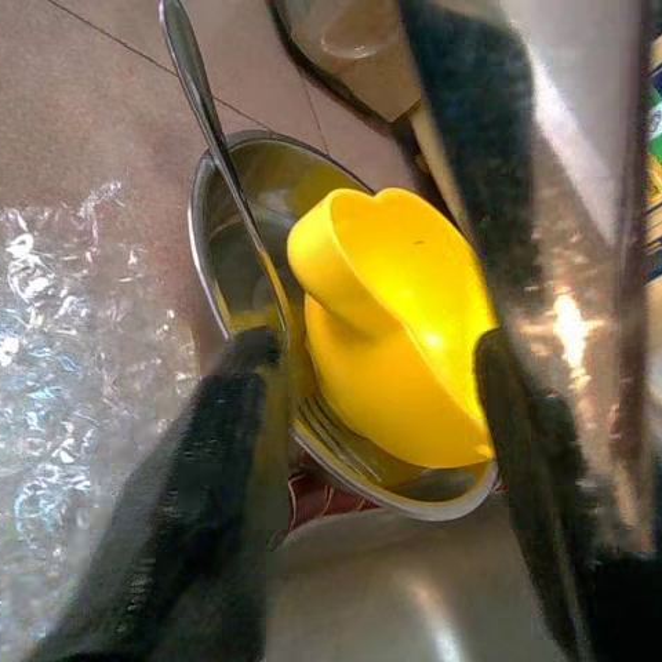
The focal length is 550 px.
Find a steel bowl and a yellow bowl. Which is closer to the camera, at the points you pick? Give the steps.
Steel bowl: pixel (286, 175), depth ≈ 24.2 cm
Yellow bowl: pixel (377, 337), depth ≈ 17.1 cm
Depths: 17.1 < 24.2
Closer to the camera: yellow bowl
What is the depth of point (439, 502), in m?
0.189
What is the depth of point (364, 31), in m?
0.356
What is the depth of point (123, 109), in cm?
21.6
